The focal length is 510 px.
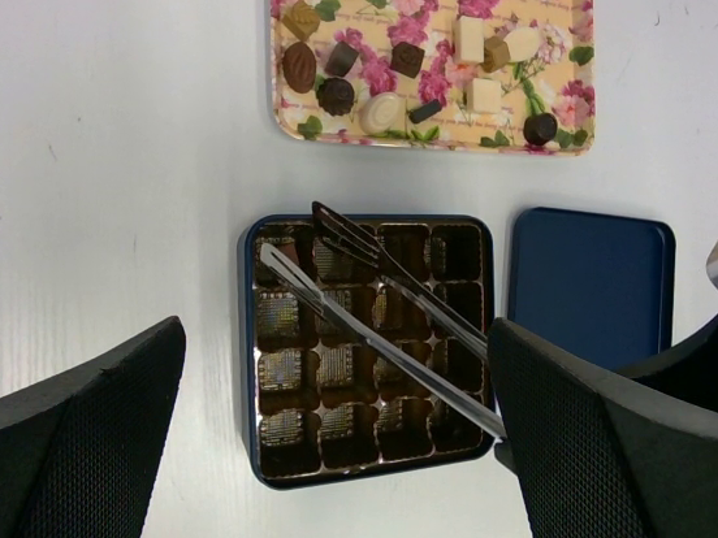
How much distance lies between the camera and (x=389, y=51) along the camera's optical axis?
416mm

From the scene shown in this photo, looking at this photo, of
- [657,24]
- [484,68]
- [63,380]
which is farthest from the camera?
[657,24]

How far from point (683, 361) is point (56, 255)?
0.36 meters

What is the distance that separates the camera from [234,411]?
1.232ft

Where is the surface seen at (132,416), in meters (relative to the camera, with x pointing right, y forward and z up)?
(-0.051, 0.113, -0.033)

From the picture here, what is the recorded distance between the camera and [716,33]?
1.773ft

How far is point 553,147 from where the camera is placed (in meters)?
0.47

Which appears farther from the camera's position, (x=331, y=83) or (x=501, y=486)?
(x=501, y=486)

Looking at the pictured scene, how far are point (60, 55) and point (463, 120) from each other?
308mm

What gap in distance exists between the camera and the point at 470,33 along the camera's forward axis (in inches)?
16.72

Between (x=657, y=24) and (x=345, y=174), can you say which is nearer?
(x=345, y=174)

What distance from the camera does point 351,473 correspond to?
34.8 cm

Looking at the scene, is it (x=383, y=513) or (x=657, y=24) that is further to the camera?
(x=657, y=24)

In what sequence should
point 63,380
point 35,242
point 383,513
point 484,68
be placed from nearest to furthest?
point 63,380, point 35,242, point 383,513, point 484,68

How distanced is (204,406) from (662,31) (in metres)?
0.56

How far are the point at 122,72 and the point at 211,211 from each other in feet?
0.37

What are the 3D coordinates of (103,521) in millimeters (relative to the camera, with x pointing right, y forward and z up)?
(-51, 99, -50)

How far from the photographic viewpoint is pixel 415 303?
0.40 meters

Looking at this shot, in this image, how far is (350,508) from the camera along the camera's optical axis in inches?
15.97

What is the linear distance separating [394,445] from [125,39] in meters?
0.35

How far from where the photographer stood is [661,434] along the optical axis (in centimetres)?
7.2

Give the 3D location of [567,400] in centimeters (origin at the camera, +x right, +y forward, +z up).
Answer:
(4.1, 10.1, -2.6)

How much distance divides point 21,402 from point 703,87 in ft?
2.12
